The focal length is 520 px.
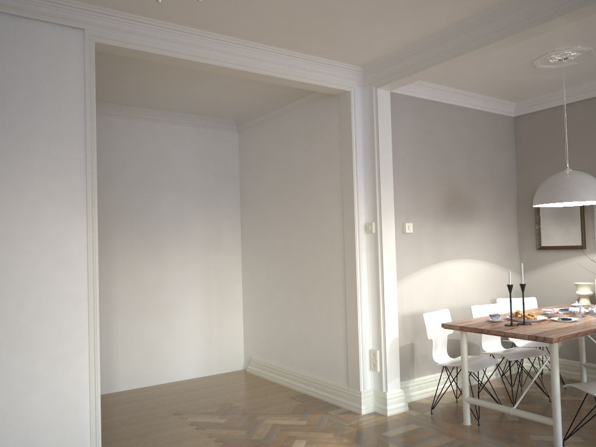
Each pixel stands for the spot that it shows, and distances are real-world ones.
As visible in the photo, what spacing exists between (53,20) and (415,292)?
340cm

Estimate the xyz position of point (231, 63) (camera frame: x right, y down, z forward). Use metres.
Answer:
(-0.46, -1.17, 3.61)

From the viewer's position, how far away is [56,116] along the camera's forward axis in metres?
2.96

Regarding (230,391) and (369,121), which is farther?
(230,391)

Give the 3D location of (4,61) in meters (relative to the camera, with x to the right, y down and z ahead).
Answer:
(-1.61, -0.93, 2.82)

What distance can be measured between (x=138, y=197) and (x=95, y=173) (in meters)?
2.16

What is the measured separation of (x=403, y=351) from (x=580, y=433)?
1.41m

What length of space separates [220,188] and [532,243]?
3.36 metres

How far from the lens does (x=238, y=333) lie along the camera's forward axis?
5.76m

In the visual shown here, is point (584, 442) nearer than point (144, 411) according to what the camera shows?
Yes

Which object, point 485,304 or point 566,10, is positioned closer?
point 566,10

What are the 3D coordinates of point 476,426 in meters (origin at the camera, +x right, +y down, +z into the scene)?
(1.31, 1.42, 3.76)

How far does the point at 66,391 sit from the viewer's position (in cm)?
293

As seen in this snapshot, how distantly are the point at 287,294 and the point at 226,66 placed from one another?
2316 millimetres

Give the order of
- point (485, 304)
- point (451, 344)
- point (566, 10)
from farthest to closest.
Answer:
point (485, 304)
point (451, 344)
point (566, 10)

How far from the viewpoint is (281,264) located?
512 centimetres

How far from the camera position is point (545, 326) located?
3572 millimetres

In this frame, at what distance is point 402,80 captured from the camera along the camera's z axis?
400 cm

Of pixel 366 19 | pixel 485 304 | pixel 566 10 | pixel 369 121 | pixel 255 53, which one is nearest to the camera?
pixel 566 10

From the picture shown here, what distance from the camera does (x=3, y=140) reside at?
2806mm

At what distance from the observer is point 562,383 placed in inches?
183

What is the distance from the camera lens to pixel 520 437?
3528 millimetres

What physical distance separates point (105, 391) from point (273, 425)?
1947mm
